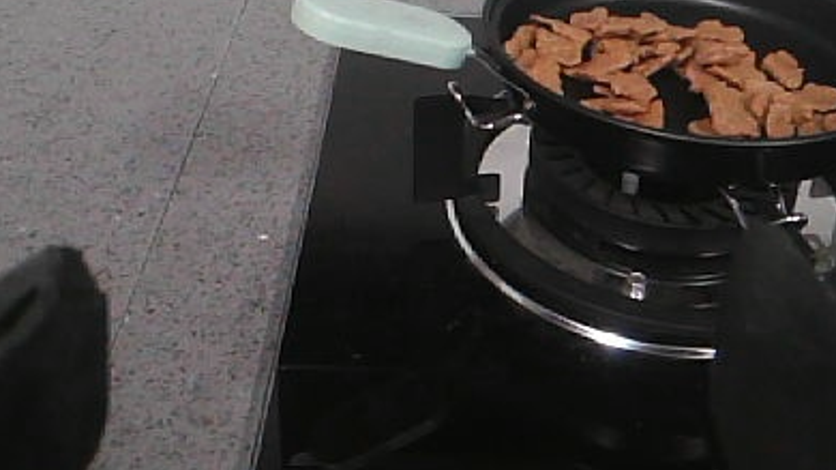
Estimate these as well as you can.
Operator: Along whichever side is longest, how long is the pale green handle near x=354, y=20?
Robot: approx. 0.063 m
Operator: Estimate how far from the lens the pale green handle near x=354, y=20 is.
Robot: approx. 0.348 m
